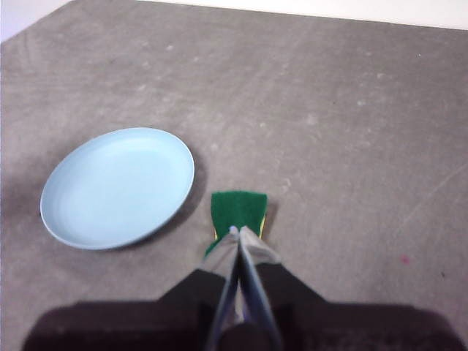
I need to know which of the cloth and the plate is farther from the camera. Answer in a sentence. The plate lies farther out.
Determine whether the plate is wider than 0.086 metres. Yes.
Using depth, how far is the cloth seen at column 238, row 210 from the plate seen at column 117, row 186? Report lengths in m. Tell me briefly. About 0.183 metres apart.
